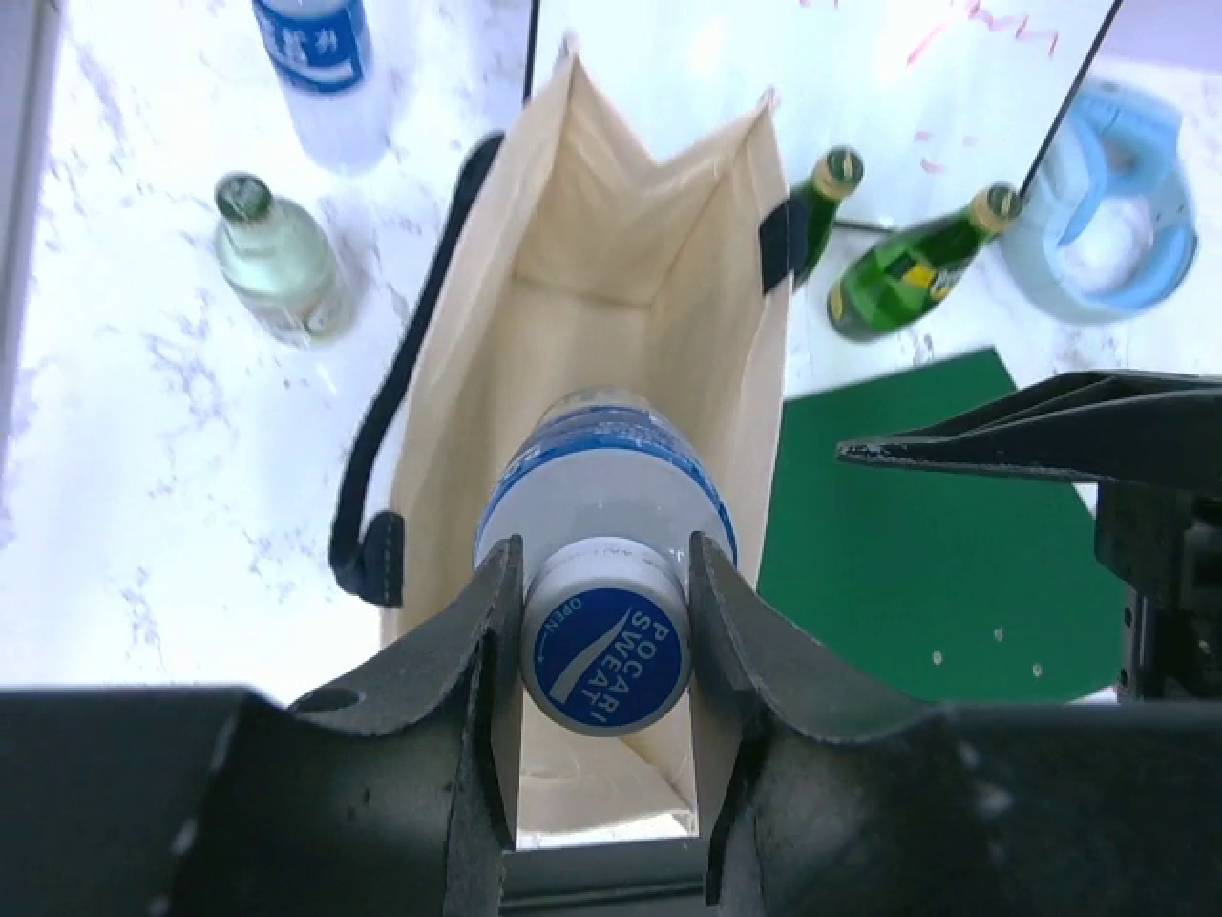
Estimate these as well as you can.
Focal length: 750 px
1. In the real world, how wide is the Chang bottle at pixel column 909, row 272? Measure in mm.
Approx. 56 mm
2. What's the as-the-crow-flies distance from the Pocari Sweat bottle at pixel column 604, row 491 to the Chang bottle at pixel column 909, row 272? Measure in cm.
Approx. 45.1 cm
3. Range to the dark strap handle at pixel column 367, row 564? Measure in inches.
Approx. 11.3 in
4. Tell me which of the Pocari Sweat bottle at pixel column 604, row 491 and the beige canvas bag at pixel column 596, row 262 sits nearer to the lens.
The Pocari Sweat bottle
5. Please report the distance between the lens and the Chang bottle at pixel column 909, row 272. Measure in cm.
Approx. 52.8 cm
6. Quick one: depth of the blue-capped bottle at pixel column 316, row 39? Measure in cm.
Approx. 43.6 cm
